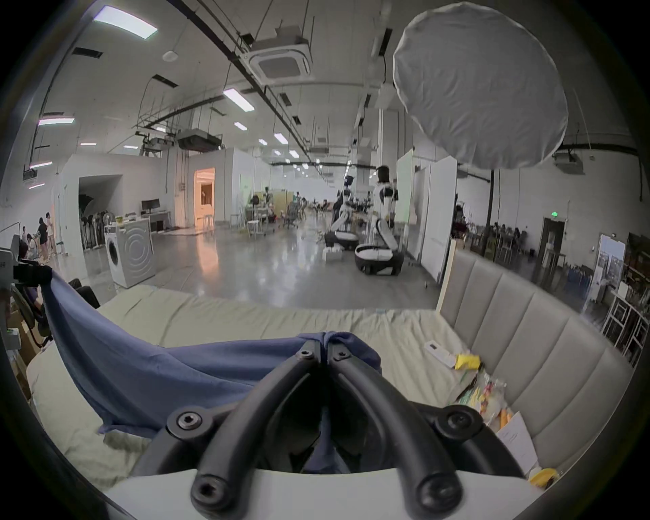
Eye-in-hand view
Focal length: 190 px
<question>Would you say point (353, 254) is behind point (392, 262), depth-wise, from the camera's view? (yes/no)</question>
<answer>yes</answer>
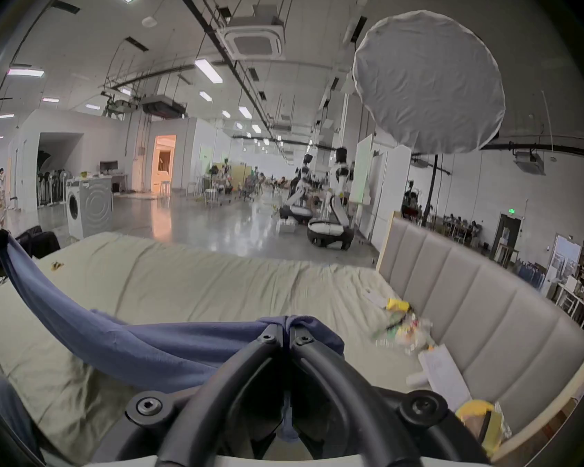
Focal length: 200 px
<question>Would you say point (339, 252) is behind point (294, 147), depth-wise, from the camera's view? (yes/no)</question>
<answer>no</answer>
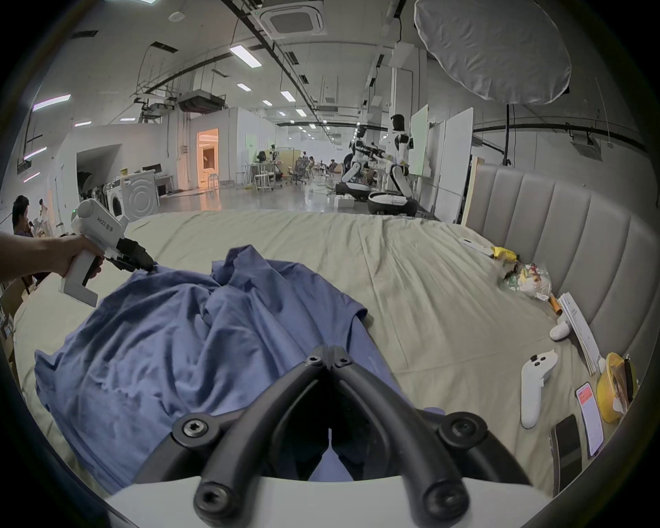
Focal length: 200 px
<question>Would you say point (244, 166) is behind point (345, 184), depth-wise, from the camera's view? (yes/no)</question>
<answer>yes</answer>
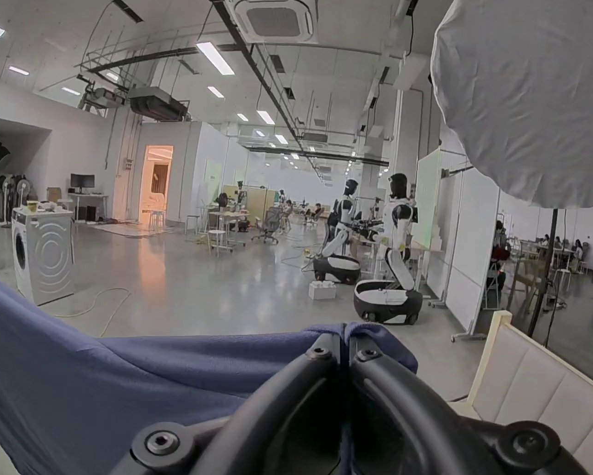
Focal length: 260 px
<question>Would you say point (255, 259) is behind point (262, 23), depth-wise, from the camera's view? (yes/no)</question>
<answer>yes</answer>
